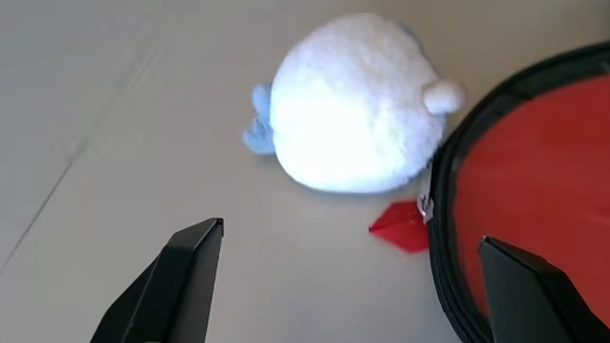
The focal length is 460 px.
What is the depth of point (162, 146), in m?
0.293
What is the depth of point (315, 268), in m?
0.219
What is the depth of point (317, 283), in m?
0.215
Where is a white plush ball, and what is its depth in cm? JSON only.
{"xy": [361, 104], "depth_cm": 20.7}
